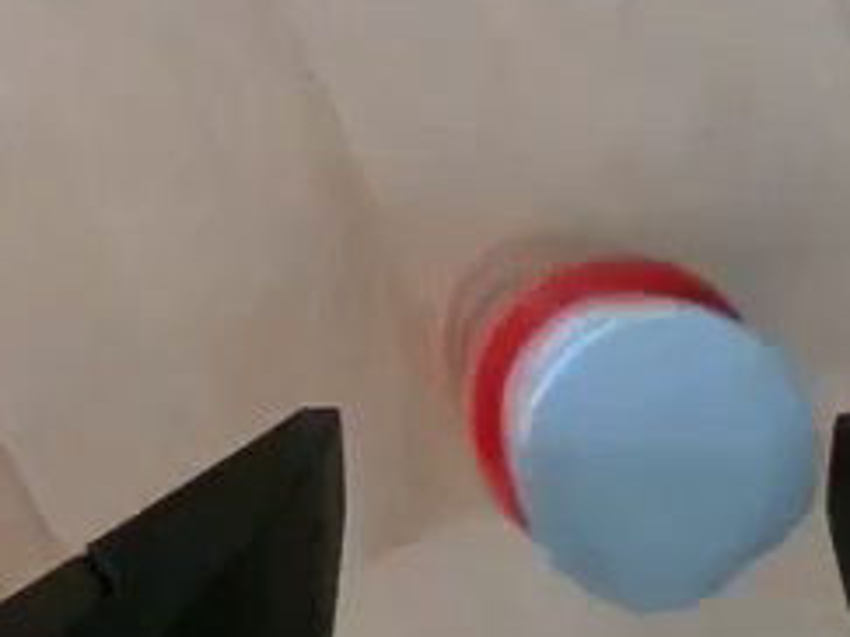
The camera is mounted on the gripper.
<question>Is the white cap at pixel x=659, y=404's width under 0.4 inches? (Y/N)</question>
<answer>N</answer>
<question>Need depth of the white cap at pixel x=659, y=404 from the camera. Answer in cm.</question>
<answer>10.1 centimeters</answer>
